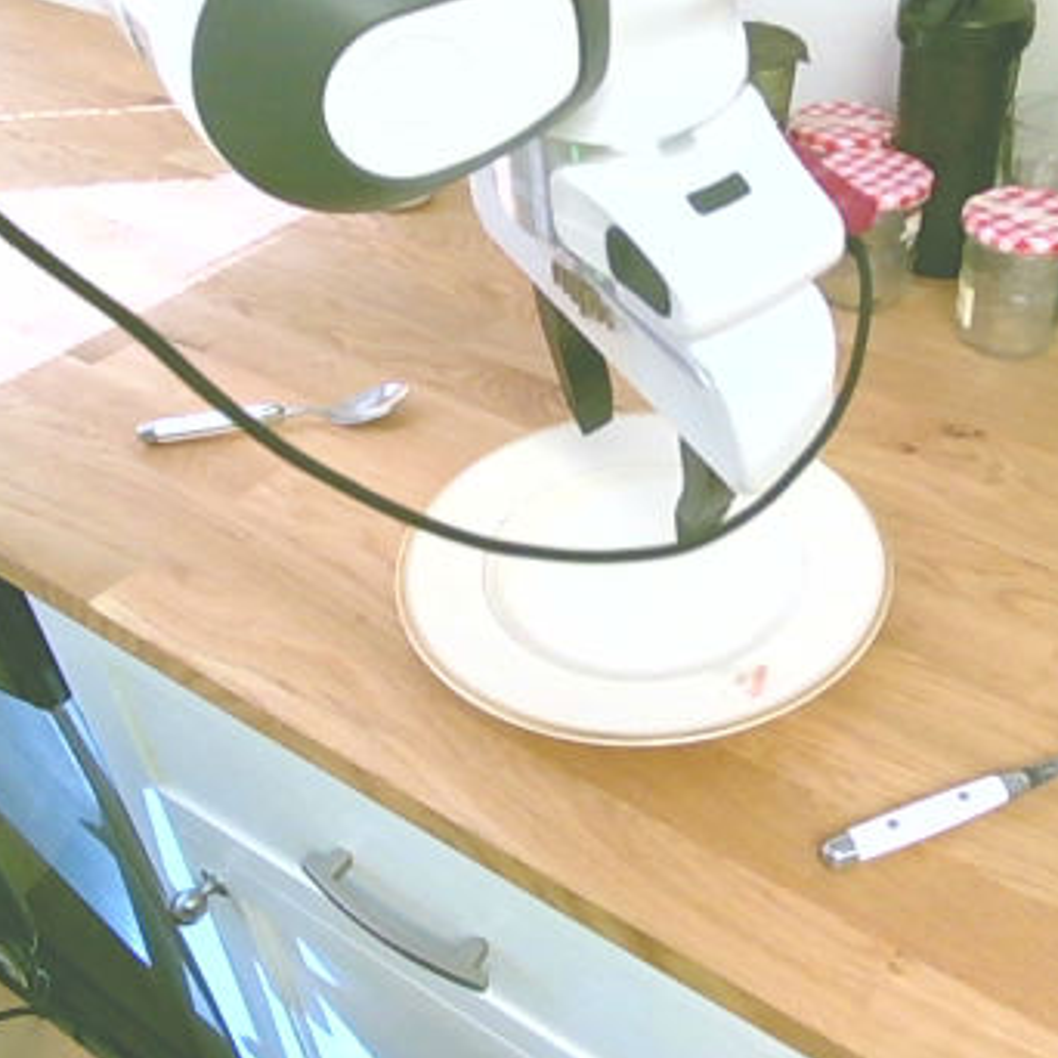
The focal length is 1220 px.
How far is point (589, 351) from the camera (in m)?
0.54
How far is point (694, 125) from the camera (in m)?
0.37
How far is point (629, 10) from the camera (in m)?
0.32
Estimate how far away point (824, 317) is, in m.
0.40
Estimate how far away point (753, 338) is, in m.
0.39
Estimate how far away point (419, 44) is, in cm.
28.4
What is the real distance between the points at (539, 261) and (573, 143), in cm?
13.0
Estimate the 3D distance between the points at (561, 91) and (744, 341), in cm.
10.4
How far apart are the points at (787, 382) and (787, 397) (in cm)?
0.6
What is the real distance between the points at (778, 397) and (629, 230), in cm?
7.3
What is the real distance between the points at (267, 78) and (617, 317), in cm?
19.1
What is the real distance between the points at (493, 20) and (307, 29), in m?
0.04
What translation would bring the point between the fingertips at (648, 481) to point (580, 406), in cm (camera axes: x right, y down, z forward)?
-3.2, -3.5, 0.0
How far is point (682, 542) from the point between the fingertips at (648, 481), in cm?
4.8
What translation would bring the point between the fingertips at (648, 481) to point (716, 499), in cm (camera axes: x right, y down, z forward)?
3.0, 0.8, -6.3
